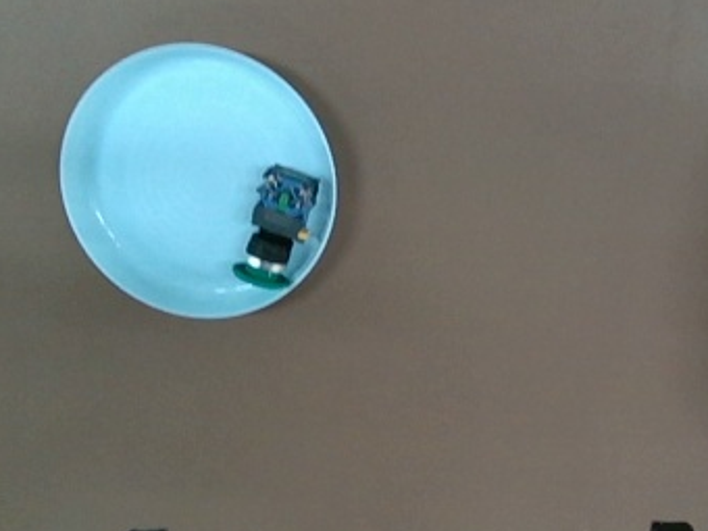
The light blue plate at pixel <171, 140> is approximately 18.3 centimetres in width.
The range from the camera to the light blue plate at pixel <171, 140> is 54.5 centimetres.
